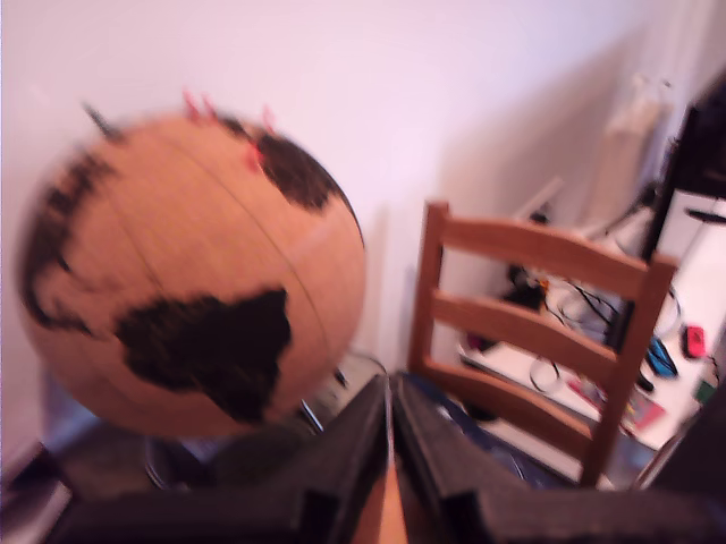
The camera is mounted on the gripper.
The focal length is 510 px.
is the spot at pixel 436,479 further away than 0.035 metres from cam
yes
is the spot at pixel 298,469 further away than 0.04 metres from cam
yes
is the spot at pixel 345,520 further away than 0.038 metres from cam
yes
is the spot at pixel 317,477 further away than 0.05 metres from cam
yes
is the spot at pixel 344,466 further away than 0.2 metres from cam
no
